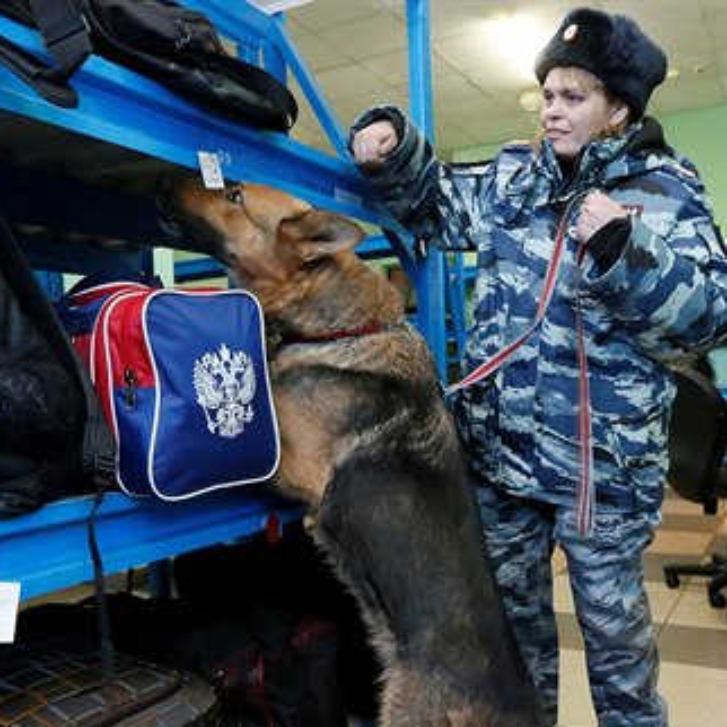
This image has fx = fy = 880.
* **lens-to-camouflage trousers at 592,603 distance (metres):** 1.80
* **distance to the office chair at 701,468 minus distance to the dog leash at 581,382 (metres):** 1.57
* **the double-headed eagle emblem at 224,391 camera range (metres):** 1.30
* **the spot at 565,333 → the dog leash at 581,382 length (metres):** 0.11
* **measured distance the double-headed eagle emblem at 224,391 to the dog's collar at 339,335 (metres):** 0.40
* **the spot at 640,495 or the spot at 360,479 in front:** spot at 360,479
